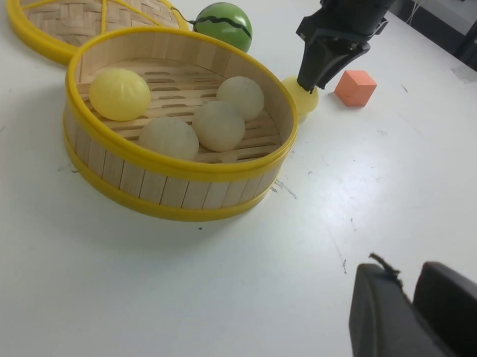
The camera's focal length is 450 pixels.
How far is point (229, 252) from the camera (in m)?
0.387
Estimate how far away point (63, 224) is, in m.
0.360
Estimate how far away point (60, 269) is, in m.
0.333
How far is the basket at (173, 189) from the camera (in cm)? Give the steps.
Actual span ~ 19.7 cm
Edges: (66, 104), (291, 146)
Span in the image = sqrt((291 - 66)**2 + (146 - 104)**2) = 229 px
Distance from the camera = focal length * actual span / span in the image = 450 * 19.7 / 229 = 38.7 cm
